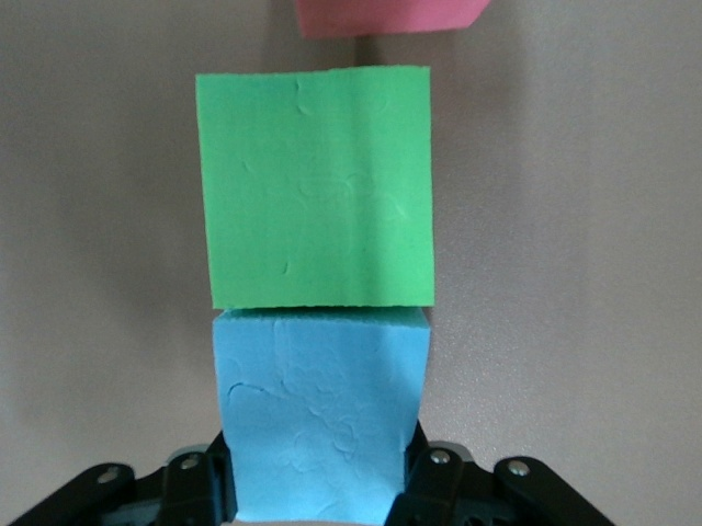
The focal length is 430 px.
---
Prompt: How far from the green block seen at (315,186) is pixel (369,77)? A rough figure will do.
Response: around 1 in

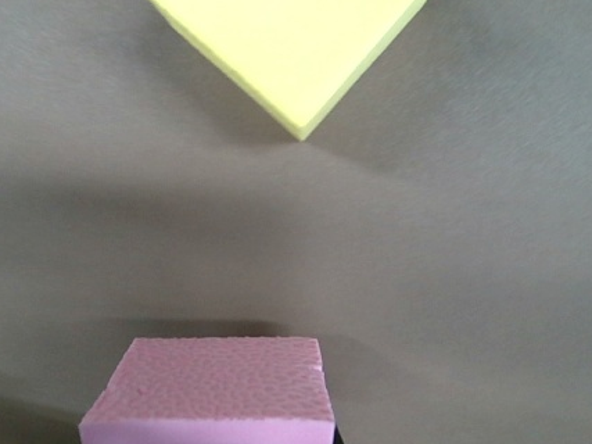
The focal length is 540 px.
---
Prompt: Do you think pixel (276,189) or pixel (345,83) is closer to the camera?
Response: pixel (345,83)

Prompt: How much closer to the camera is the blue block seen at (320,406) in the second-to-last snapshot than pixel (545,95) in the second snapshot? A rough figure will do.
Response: 3 in

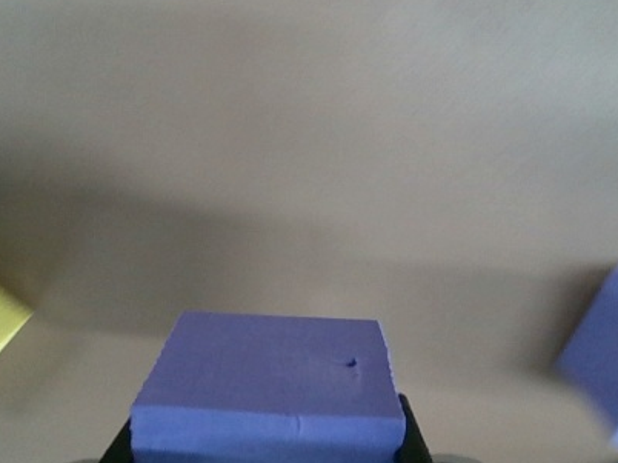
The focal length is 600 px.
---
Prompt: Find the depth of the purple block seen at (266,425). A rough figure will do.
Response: around 5 in

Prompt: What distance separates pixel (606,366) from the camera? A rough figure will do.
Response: around 11 in

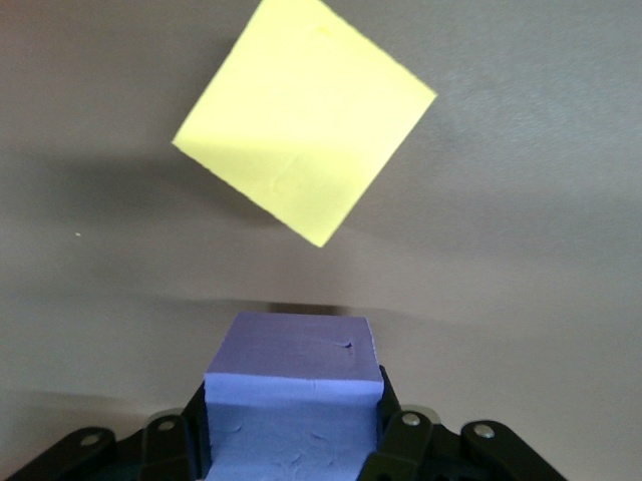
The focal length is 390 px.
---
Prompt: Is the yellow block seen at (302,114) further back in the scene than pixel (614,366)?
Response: no

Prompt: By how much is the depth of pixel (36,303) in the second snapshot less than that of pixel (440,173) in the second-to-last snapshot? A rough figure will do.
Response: 3 in

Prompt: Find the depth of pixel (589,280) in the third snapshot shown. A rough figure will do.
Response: around 11 in

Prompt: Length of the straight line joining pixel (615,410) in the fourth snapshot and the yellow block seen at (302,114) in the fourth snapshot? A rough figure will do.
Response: around 9 in

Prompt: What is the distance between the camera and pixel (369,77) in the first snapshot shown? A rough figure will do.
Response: around 4 in

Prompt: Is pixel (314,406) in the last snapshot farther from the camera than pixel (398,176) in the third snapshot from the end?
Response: no

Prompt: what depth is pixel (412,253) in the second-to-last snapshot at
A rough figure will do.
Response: around 11 in

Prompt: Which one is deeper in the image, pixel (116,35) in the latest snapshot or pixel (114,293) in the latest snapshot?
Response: pixel (114,293) in the latest snapshot

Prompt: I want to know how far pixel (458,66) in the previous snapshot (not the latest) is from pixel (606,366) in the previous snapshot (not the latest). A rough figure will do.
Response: around 6 in

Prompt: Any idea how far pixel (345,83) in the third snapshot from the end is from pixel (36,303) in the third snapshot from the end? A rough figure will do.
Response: around 6 in

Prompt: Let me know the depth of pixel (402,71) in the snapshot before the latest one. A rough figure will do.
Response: around 10 in

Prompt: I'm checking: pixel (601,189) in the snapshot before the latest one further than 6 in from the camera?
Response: yes

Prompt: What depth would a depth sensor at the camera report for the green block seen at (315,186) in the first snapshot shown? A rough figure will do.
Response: around 4 in

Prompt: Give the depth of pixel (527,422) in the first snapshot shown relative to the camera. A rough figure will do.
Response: around 7 in

